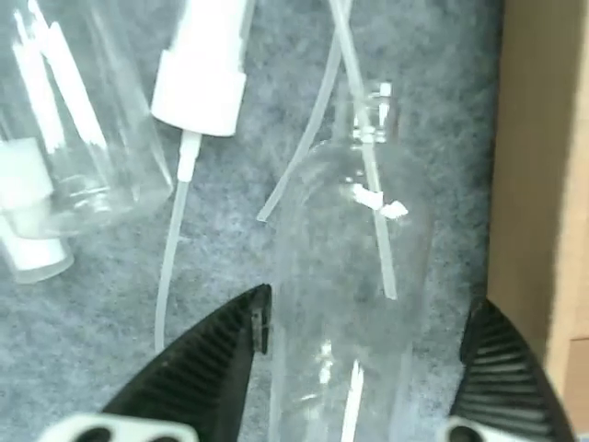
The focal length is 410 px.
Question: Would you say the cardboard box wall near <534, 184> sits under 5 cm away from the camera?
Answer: no

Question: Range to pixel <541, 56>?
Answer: Pixel <541, 56> sits about 9.8 cm away.

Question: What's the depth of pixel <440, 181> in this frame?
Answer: I'd estimate 13.7 cm.

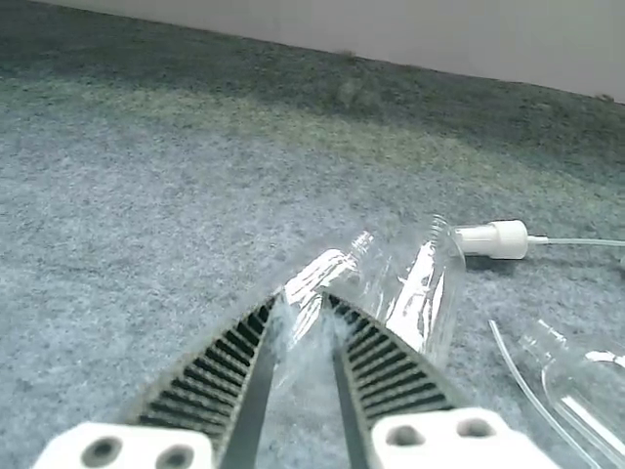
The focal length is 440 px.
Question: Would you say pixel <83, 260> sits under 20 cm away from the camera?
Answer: no

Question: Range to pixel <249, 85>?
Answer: Pixel <249, 85> sits about 38.1 cm away.

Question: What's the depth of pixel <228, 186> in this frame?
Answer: I'd estimate 29.2 cm.

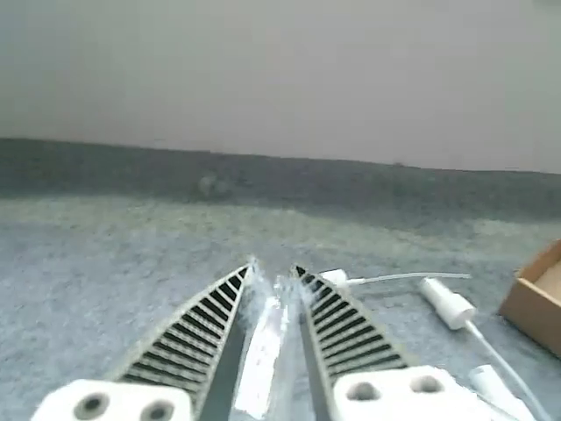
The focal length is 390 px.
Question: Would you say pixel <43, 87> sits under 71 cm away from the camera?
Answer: yes

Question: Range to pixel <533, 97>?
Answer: Pixel <533, 97> sits about 47.6 cm away.

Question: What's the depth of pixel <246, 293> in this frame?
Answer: I'd estimate 11.5 cm.

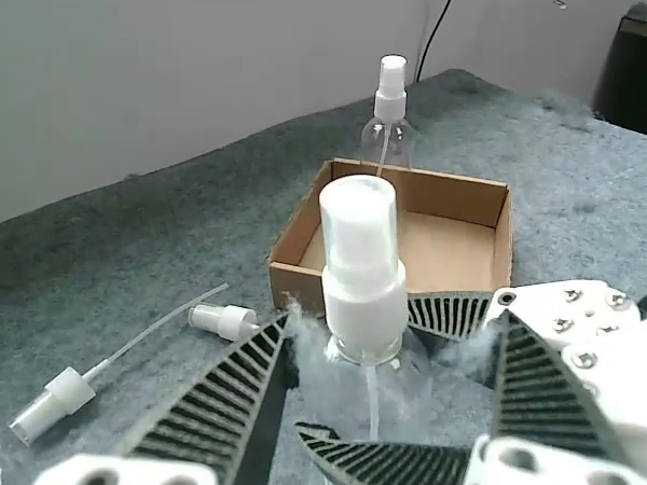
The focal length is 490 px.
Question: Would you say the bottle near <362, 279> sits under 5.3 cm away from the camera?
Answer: no

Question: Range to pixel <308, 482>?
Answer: Pixel <308, 482> sits about 26.5 cm away.

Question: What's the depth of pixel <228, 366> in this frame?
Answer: I'd estimate 10.6 cm.

